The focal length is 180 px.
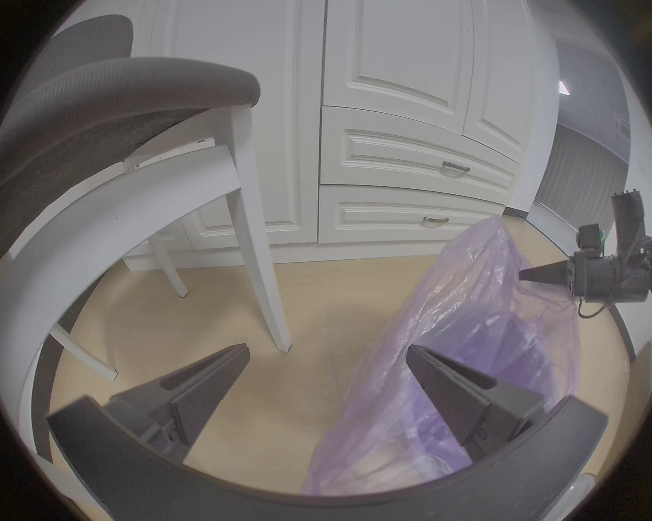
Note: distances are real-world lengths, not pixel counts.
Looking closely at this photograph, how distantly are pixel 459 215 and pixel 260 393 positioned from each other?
790 mm

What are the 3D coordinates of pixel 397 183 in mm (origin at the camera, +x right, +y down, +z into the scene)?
(196, -213, 437)

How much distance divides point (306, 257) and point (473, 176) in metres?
0.62

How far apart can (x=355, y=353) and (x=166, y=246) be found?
0.65 metres

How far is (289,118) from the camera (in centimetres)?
30.9

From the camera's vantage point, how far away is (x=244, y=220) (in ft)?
0.52

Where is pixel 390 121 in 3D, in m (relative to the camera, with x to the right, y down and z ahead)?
(0.150, -0.327, 0.328)

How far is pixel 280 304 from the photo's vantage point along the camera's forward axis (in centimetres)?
27.4

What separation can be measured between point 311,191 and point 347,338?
0.37 m

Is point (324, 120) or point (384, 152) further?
point (384, 152)

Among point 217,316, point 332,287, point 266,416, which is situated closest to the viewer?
point 266,416

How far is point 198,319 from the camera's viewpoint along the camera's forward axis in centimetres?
39.6

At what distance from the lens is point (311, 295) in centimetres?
48.9

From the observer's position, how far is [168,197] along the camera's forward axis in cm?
8.0

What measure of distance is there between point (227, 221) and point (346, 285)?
15.42 inches

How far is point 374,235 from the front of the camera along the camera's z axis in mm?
549

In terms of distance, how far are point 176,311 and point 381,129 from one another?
72.4 centimetres

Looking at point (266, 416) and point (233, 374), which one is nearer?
point (233, 374)

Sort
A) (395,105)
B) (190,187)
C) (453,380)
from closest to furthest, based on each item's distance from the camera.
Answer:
(453,380), (190,187), (395,105)

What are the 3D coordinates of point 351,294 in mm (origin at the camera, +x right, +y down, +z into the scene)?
(73, 95, 495)

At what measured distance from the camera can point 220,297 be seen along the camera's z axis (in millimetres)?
457

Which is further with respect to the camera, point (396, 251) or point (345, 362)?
point (396, 251)

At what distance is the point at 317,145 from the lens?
35.6 cm
